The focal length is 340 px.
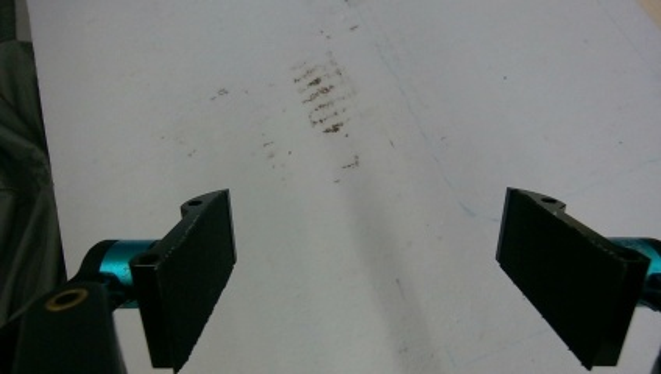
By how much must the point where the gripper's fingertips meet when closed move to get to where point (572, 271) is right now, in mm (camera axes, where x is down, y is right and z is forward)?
(12, 44, -39)

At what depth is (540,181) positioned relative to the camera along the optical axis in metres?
0.245

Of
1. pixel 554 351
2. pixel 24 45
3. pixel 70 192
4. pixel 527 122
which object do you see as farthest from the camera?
pixel 24 45

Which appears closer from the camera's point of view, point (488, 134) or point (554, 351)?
point (554, 351)

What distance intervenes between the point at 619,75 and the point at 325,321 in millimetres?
291

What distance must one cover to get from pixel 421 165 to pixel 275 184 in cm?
11.4

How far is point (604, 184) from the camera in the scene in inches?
9.45

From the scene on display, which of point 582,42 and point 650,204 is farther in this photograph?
point 582,42

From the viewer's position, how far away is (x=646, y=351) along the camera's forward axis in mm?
212

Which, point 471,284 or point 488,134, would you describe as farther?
point 488,134

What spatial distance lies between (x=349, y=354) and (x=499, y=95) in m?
0.224

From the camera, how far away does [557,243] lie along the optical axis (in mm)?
78

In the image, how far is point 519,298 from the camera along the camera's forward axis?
227 millimetres

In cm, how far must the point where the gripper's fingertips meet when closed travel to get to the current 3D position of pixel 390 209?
14.4

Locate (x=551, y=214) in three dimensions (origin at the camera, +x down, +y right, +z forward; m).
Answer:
(0.007, 0.053, 0.080)

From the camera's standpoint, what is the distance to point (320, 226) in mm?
254

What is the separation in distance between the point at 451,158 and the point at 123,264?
0.232m

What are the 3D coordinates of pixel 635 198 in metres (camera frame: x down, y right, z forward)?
(0.009, 0.214, 0.235)

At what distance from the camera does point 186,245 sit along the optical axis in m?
0.074

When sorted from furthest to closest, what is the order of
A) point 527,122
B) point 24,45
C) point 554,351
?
point 24,45
point 527,122
point 554,351

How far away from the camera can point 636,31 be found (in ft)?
0.876

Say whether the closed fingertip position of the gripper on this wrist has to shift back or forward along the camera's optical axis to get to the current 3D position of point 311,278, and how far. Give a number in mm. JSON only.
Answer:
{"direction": "forward", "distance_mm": 133}

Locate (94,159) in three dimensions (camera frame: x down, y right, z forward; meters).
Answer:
(-0.023, -0.203, 0.290)

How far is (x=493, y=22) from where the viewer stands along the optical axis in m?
0.282

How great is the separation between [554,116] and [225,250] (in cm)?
26.6

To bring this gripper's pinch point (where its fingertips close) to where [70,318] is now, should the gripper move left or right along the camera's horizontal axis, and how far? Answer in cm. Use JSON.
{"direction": "left", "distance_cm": 5.0}

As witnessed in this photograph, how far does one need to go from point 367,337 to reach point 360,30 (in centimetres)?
24.7
